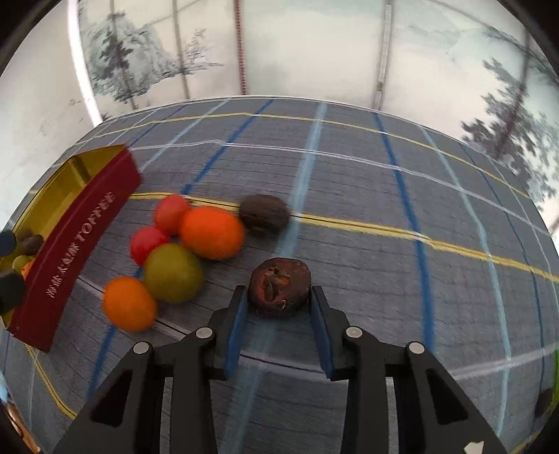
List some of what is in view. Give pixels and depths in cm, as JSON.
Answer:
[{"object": "dark brown fruit", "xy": [280, 292], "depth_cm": 10.8}]

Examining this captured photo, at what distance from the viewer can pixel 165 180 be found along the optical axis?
207 mm

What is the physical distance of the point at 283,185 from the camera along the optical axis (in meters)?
0.193

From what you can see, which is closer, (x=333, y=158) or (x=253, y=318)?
(x=253, y=318)

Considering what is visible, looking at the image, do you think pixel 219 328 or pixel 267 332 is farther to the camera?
pixel 267 332

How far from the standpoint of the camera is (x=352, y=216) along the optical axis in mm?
168

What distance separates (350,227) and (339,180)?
6.1 cm

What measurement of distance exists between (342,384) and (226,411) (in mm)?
64

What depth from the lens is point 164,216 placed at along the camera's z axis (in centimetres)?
13.9

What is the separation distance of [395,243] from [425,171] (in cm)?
14.5

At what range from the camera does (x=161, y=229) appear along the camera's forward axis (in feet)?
0.452

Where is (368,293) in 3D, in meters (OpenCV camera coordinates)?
(0.059, 0.036, 0.127)

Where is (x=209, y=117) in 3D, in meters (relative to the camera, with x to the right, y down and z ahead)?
(-0.121, -0.211, 0.323)

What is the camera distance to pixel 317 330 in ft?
0.302

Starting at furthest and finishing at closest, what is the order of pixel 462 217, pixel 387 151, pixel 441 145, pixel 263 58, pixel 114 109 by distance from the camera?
1. pixel 114 109
2. pixel 263 58
3. pixel 441 145
4. pixel 387 151
5. pixel 462 217

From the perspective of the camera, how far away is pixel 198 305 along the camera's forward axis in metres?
0.125

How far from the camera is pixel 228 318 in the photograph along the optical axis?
86 mm

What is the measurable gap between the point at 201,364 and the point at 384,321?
10.7cm
